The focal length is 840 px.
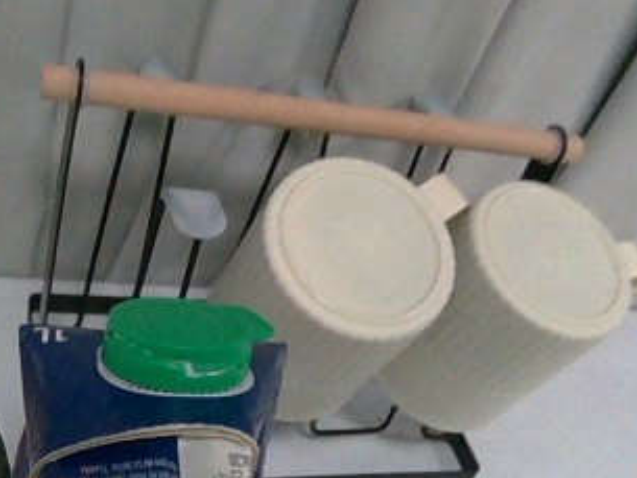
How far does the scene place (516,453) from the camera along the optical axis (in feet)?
1.59

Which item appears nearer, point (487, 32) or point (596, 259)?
point (596, 259)

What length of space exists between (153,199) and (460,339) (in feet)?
0.52

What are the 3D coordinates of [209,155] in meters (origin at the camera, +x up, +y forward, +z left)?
(0.040, 0.405, 0.053)

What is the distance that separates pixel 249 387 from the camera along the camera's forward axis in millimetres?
165

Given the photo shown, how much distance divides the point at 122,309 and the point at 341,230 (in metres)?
0.14

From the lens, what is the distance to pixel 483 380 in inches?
13.84

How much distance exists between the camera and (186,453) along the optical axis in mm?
141

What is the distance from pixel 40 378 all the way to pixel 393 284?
159 mm

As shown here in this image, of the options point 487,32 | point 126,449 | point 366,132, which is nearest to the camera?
point 126,449

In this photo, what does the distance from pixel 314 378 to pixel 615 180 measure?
0.901 ft

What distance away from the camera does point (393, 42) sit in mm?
406

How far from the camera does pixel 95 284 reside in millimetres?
445

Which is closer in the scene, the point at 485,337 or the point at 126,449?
the point at 126,449

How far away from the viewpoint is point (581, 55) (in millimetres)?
438

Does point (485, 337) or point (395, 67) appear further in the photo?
point (395, 67)

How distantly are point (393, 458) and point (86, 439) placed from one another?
1.065 feet

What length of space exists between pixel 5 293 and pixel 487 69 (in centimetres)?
28.4

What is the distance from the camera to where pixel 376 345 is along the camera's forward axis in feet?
0.95

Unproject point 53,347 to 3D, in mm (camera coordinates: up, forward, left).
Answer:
(-23, 171, 56)

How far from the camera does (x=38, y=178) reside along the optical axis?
0.41 meters

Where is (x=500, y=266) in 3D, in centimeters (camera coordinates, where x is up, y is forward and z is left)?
(-1.1, 32.4, -6.9)

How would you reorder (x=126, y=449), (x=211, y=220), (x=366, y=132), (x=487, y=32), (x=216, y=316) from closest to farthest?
(x=126, y=449)
(x=216, y=316)
(x=211, y=220)
(x=366, y=132)
(x=487, y=32)
